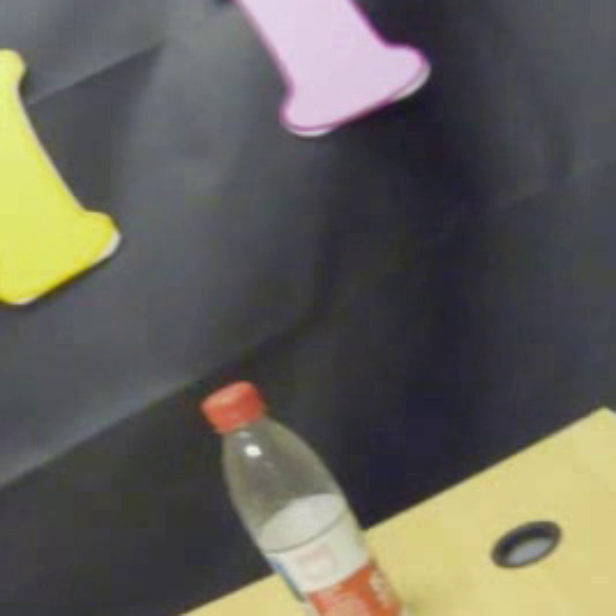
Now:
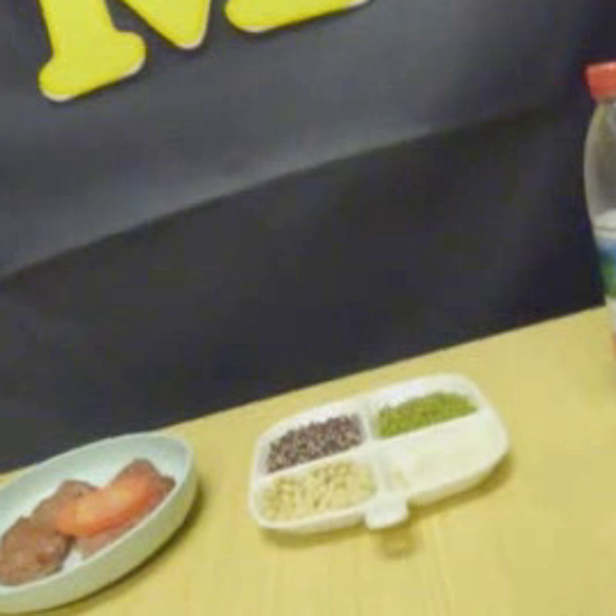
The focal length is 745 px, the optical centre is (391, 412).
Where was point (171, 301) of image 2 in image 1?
[18, 557]
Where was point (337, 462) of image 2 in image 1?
out of view
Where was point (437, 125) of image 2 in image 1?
[200, 363]
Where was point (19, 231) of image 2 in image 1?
out of view
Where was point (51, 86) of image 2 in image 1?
out of view
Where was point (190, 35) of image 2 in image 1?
out of view
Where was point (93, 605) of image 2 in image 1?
out of view
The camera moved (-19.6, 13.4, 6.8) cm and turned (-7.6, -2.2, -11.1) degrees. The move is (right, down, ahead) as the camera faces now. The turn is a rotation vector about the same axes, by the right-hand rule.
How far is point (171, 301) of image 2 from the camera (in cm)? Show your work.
In image 1: (18, 557)
Lens distortion: too large to triangulate
Depth by eye ≈ 72.5 cm
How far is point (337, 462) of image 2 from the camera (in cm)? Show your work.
In image 1: out of view, so can't triangulate
Depth by eye ≈ 46.4 cm
